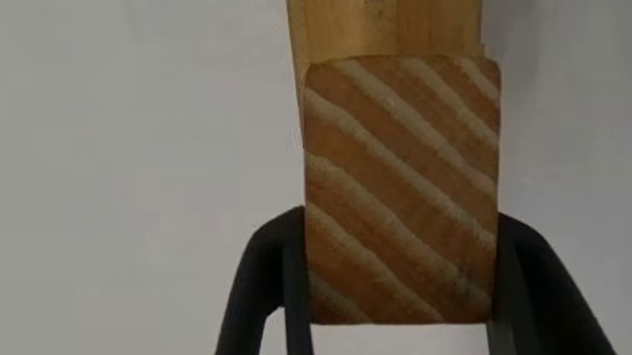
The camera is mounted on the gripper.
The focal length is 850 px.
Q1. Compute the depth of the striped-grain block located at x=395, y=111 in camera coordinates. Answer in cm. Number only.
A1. 10.5

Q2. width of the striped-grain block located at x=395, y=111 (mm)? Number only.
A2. 24

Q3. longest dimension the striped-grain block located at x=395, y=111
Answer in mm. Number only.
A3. 34

